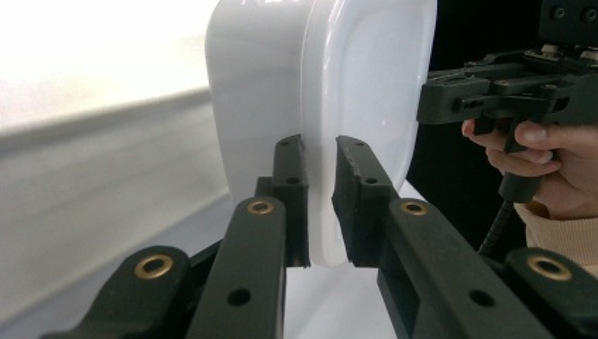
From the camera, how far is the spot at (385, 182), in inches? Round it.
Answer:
Approximately 3 inches.
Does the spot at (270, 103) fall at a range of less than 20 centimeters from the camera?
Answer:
Yes
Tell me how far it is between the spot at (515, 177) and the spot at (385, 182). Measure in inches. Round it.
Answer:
roughly 9 inches
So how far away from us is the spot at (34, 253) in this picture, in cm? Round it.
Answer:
The camera is 25 centimeters from the spot at (34, 253).
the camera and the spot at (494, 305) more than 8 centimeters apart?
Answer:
No
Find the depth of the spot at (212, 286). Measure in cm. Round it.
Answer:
Maybe 5 centimeters.
